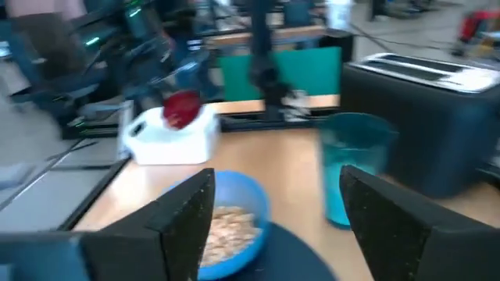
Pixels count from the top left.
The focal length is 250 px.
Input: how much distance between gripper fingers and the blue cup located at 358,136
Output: The distance from the fingertips to the blue cup located at 358,136 is 28.3cm.
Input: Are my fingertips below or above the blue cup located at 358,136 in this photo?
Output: The fingertips appear below the blue cup located at 358,136 in the photo.
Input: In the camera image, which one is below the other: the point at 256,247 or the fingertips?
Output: The point at 256,247 appears below the fingertips in the camera image.
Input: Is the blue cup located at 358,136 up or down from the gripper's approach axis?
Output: To aim directly at the blue cup located at 358,136, the end effector must shift, in its own frame, down.
